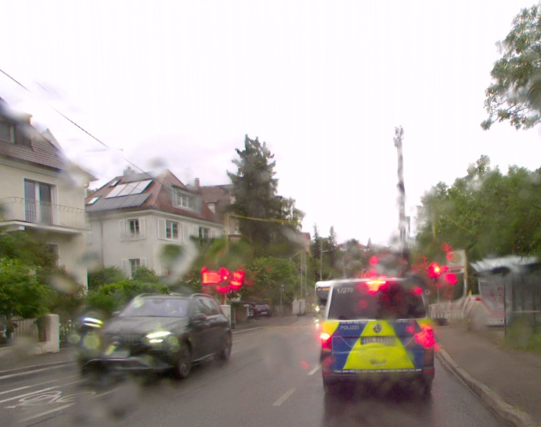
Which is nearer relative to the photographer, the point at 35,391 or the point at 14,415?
the point at 14,415

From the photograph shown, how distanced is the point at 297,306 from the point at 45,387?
132ft

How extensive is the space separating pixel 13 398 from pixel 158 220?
30.2 m

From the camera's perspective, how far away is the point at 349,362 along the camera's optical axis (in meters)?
6.73

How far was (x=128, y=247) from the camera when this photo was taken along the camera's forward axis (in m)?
38.0

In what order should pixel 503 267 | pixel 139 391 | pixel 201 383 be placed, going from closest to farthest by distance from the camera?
pixel 139 391, pixel 201 383, pixel 503 267

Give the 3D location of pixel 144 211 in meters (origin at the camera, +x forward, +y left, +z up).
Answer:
(37.24, 8.97, -0.16)

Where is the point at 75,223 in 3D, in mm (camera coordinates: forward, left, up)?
(26608, 9850, -758)

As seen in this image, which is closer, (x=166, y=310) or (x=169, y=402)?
(x=169, y=402)

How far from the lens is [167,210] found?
1501 inches

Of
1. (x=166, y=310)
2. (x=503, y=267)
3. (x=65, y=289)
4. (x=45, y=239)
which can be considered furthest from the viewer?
(x=45, y=239)

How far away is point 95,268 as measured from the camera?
35.5 m

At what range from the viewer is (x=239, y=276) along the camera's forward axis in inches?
1175

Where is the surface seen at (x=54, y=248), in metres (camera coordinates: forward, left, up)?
(25.61, 10.53, -2.00)

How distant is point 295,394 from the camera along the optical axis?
6.71 m

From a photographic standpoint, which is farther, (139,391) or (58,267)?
(58,267)

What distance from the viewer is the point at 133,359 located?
30.7ft

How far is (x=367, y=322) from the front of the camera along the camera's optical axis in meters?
6.76

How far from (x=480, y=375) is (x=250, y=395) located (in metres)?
4.31

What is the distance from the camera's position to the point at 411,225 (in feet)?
185

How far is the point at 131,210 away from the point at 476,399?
34424mm

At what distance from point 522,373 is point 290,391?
175 inches

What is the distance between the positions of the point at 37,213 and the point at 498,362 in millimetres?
23123
